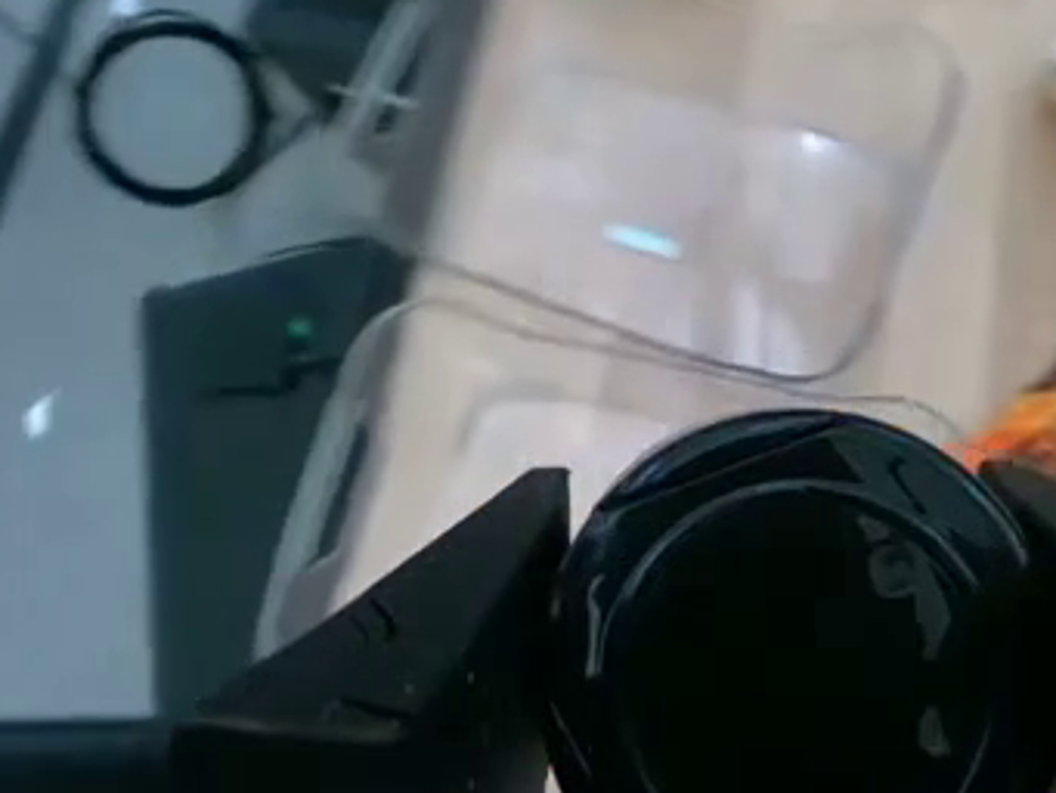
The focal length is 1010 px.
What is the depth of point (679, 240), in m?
0.529
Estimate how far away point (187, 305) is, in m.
0.942
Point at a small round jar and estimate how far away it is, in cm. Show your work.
Location: (797, 655)
Opposite edges: (555, 639), (1023, 639)
Span in pixels = 1023 − 555 = 468 px
Real span ≈ 3.8 cm
Distance from the camera = focal length × real span ÷ span in pixels = 1010 × 3.8 ÷ 468 = 8.2 cm
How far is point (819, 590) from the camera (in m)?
0.080
